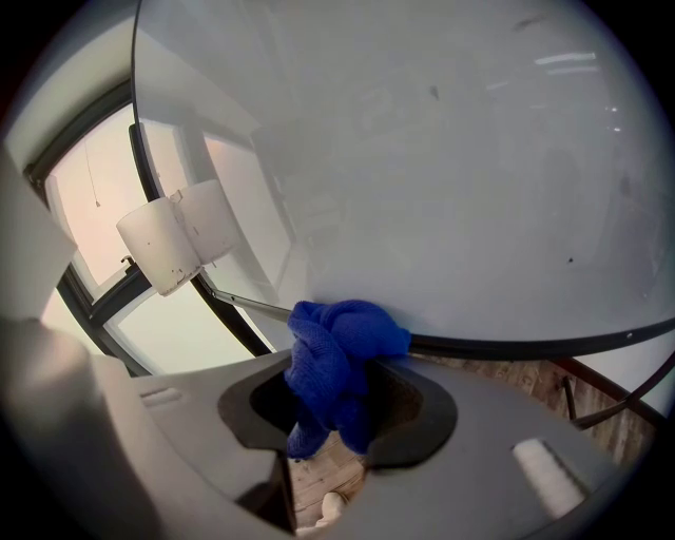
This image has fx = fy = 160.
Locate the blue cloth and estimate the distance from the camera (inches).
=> 348,327, 3.5 inches
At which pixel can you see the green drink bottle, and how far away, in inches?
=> no green drink bottle in view
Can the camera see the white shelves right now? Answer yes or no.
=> no
